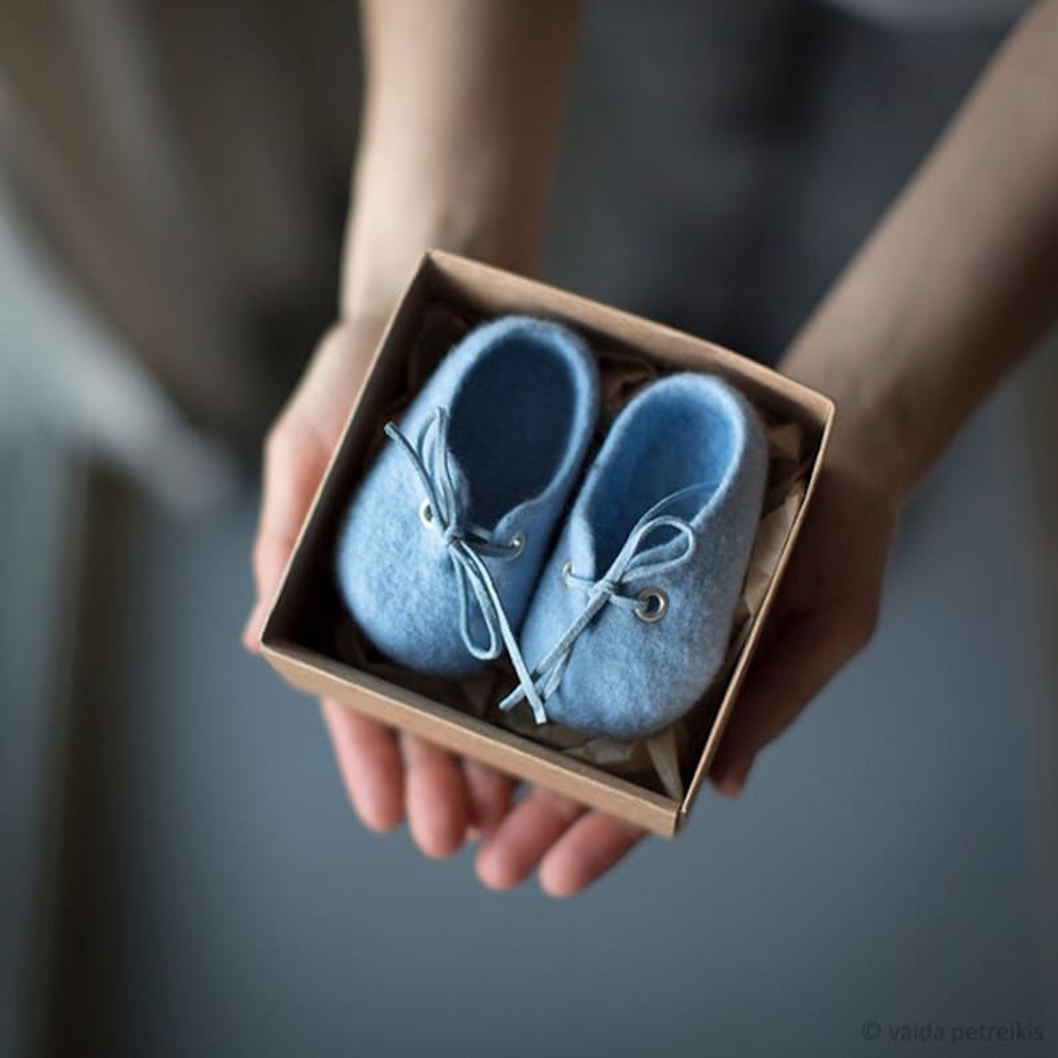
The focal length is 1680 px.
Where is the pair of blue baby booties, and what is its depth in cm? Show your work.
Location: (545, 556)
Opposite edges: (361, 488), (745, 572)
Size in the image = √((745 − 361)² + (572 − 488)²) = 393 px
Real size ≈ 10.0 cm
Distance from the camera = focal length × real size / size in the image = 1680 × 10.0 / 393 = 42.7 cm
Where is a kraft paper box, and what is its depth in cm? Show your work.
Location: (469, 704)
Opposite edges: (501, 768), (581, 300)
Size in the image = √((581 − 501)² + (768 − 300)²) = 475 px
Real size ≈ 12.3 cm
Distance from the camera = focal length × real size / size in the image = 1680 × 12.3 / 475 = 43.5 cm
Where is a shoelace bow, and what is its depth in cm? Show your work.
Location: (465, 546)
Opposite edges: (420, 427), (534, 714)
Size in the image = √((534 − 420)² + (714 − 427)²) = 309 px
Real size ≈ 7.8 cm
Distance from the camera = focal length × real size / size in the image = 1680 × 7.8 / 309 = 42.4 cm
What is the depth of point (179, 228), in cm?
64.1
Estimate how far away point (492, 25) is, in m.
0.495
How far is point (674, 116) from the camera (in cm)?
59.1
